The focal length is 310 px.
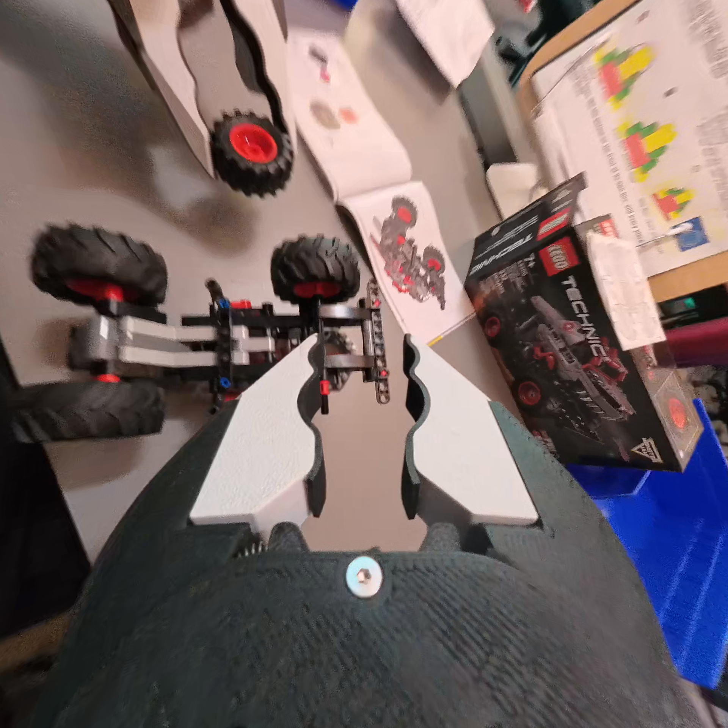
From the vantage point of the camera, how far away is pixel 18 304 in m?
0.20

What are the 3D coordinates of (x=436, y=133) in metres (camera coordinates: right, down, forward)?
(0.106, -0.335, 0.445)

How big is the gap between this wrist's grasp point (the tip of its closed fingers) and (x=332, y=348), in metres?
0.06

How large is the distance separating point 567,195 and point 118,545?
43.0 centimetres

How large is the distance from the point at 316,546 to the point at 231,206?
31.2 centimetres

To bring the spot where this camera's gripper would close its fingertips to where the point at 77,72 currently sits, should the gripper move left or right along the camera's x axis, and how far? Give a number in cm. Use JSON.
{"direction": "left", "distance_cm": 22.6}

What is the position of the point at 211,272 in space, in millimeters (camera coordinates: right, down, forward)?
(-131, -78, 262)

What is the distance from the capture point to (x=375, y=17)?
42.6 centimetres

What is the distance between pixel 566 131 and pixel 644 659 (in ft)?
1.66

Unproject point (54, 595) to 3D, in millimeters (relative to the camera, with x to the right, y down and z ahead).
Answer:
(-278, 208, 274)

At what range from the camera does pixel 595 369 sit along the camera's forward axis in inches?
12.61

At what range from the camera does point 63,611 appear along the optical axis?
304mm

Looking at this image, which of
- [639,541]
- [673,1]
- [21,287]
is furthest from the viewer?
[639,541]

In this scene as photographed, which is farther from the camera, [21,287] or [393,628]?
[21,287]

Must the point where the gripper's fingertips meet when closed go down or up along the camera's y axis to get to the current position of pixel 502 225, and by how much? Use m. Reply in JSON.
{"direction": "up", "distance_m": 0.167}

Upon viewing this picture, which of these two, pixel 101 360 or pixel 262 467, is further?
pixel 101 360

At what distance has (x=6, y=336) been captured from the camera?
19.5cm

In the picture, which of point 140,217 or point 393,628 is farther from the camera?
point 140,217

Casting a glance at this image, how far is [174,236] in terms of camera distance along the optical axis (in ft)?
0.83

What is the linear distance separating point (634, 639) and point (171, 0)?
1.019 ft

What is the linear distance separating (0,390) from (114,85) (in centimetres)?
25.5

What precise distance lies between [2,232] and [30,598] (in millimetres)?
293

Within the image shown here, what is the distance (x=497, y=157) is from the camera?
0.51 metres

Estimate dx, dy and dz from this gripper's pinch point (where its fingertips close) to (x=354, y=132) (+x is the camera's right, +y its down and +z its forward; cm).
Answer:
(-1.1, -25.8, 20.7)

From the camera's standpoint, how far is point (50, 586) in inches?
10.41

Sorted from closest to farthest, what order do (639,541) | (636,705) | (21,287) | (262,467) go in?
1. (636,705)
2. (262,467)
3. (21,287)
4. (639,541)

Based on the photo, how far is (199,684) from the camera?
3.9cm
